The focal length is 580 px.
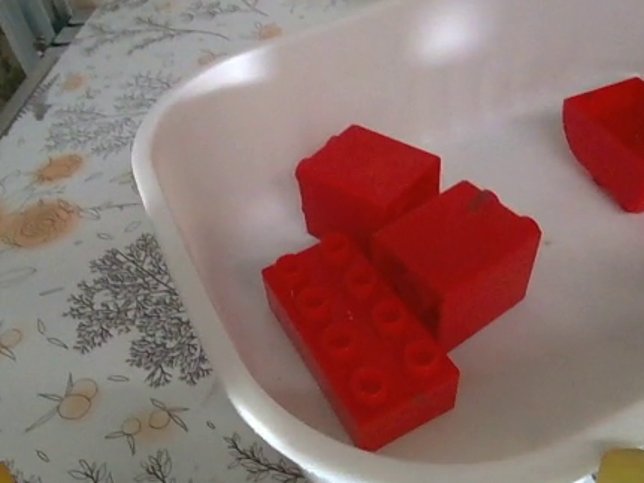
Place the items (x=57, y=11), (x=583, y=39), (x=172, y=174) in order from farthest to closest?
(x=57, y=11)
(x=583, y=39)
(x=172, y=174)

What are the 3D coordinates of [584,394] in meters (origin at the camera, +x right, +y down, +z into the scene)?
(0.076, 0.044, 0.168)

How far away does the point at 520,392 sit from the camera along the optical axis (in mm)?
171

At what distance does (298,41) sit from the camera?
19.6cm

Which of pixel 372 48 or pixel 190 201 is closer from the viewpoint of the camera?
pixel 190 201

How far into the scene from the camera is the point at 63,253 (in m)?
0.234

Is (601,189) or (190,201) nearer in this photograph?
(190,201)

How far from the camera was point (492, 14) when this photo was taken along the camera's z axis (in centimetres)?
22.6

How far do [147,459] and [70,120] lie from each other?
0.673 feet

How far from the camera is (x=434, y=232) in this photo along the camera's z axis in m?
0.175

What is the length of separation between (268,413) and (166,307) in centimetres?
11.6

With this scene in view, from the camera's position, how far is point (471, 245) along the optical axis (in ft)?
0.557

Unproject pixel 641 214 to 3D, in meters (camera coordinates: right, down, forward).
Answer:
(0.114, -0.009, 0.214)

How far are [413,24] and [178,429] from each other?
0.523ft

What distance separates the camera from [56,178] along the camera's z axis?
27.0 centimetres

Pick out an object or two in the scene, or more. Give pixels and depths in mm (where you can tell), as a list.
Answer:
- red bricks (392, 274): 177 mm
- white tub (184, 213)

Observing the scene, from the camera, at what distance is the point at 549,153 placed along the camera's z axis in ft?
0.789

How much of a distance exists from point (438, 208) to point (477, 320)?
3.6 cm
